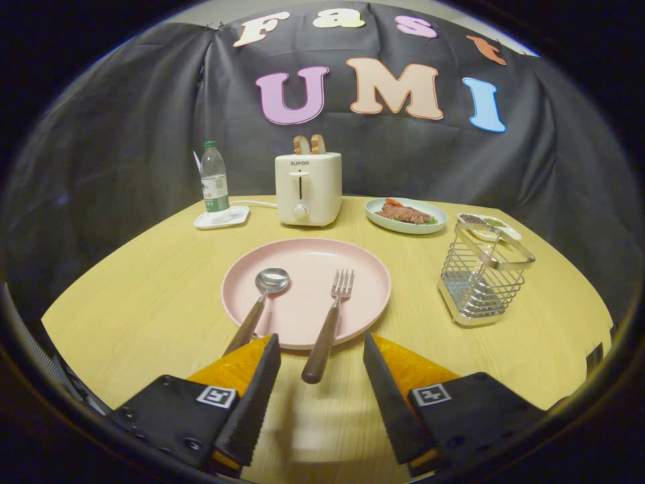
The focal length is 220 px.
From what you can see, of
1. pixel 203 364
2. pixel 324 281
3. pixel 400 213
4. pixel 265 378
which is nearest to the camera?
pixel 265 378

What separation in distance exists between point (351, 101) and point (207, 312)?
0.85m

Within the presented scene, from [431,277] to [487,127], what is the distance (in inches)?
31.18

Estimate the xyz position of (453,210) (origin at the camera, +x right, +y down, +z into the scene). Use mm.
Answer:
(425, -124, 618)

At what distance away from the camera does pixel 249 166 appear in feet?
2.78

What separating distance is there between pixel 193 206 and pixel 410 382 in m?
0.87

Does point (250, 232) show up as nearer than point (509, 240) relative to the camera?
No

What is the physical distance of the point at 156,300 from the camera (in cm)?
24.6

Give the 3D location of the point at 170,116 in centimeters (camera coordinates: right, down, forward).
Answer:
(-62.6, -60.2, 58.6)

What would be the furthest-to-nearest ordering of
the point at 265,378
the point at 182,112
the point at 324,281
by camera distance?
the point at 182,112
the point at 324,281
the point at 265,378

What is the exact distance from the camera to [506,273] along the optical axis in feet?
0.95

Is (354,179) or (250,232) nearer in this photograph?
(250,232)

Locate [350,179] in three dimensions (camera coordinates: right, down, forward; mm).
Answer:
(106, -279, 814)

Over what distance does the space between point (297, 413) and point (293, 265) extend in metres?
0.24

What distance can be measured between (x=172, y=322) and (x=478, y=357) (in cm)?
36.0

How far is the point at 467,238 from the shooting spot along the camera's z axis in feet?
0.65

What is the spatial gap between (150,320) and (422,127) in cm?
96.0

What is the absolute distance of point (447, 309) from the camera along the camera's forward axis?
9.29 inches

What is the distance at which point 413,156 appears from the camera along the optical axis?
717mm

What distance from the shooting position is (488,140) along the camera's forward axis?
22.73 inches

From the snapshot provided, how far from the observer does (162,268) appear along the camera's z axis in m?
0.33

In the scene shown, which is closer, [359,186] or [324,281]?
[324,281]

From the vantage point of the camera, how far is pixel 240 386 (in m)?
0.07
